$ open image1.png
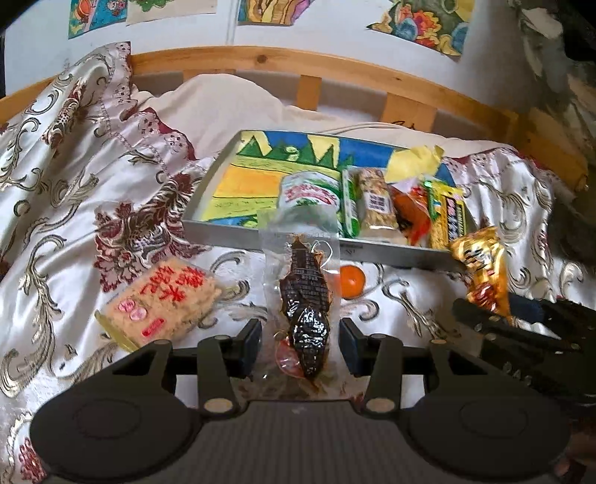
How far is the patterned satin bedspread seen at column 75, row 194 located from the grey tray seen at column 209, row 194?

Estimated: 189 mm.

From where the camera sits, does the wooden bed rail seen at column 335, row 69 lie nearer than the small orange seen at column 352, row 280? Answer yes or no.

no

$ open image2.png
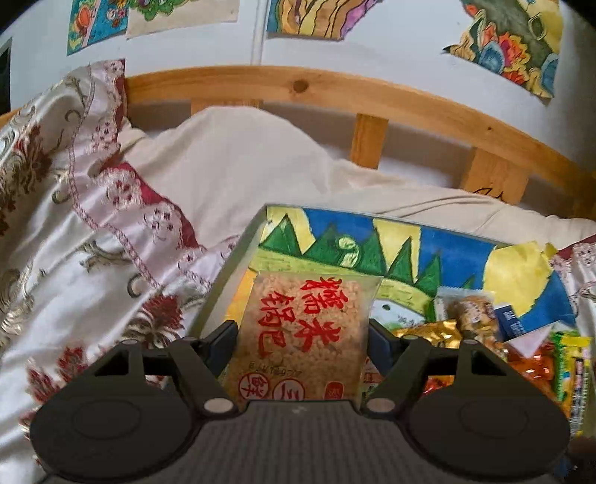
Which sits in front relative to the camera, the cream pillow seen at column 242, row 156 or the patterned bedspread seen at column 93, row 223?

The patterned bedspread is closer to the camera.

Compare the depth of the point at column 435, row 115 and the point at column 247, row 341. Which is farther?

The point at column 435, row 115 lies farther out.

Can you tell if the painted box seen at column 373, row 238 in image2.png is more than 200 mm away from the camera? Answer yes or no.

yes

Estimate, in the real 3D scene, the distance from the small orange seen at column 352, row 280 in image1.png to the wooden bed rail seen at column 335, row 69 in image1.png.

It's about 456 mm.

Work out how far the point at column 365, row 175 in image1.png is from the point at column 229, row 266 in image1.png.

Somewhere around 221 mm.

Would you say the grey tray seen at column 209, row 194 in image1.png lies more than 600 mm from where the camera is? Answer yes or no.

no

